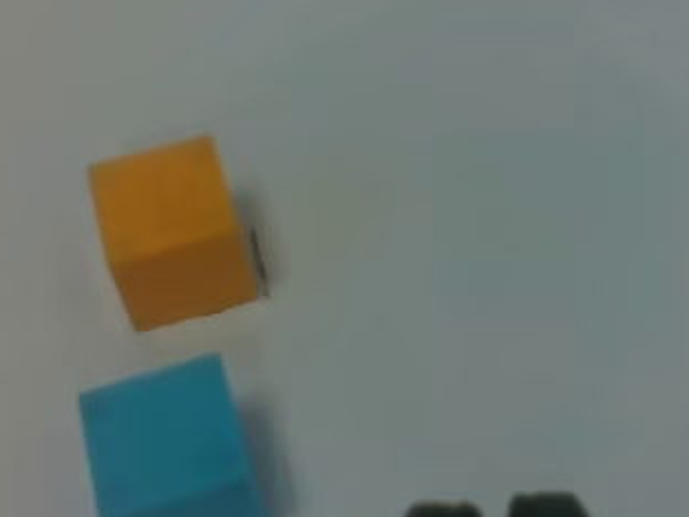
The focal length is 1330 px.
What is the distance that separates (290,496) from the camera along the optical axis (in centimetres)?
39.3

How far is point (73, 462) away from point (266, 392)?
0.198 feet

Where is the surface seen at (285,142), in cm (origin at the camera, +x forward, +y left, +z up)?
(47.7, 2.1, 4.2)

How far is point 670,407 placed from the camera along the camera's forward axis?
0.397 m

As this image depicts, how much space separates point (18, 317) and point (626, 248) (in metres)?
0.200

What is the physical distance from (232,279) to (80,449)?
0.225 feet

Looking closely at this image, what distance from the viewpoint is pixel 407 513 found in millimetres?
385

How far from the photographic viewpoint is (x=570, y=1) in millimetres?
507

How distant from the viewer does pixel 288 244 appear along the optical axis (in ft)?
1.473

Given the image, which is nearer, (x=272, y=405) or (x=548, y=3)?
(x=272, y=405)

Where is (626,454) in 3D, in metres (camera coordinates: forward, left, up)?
(0.389, -0.083, -0.058)

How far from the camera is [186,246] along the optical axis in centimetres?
40.2

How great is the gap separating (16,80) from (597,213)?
0.731ft

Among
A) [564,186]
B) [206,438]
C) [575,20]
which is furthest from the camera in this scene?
[575,20]

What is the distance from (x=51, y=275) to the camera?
1.478 feet

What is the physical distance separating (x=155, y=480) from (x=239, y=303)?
0.291ft

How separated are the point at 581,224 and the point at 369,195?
0.074m

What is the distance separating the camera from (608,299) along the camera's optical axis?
0.423m

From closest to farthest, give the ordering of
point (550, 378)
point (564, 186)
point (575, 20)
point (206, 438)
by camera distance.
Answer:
1. point (206, 438)
2. point (550, 378)
3. point (564, 186)
4. point (575, 20)

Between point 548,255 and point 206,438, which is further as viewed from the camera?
point 548,255

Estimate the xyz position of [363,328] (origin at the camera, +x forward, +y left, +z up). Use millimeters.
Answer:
(426, -6, -22)

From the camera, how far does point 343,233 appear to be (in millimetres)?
450

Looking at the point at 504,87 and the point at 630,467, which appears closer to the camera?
the point at 630,467
